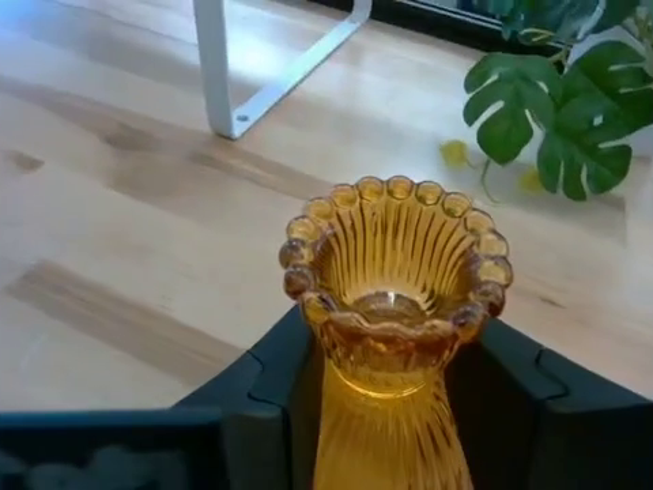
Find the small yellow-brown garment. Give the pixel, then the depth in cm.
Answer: Can't see any small yellow-brown garment
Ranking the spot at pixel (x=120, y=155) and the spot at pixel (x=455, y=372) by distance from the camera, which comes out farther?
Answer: The spot at pixel (x=120, y=155)
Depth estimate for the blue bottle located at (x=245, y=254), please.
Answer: Not in frame
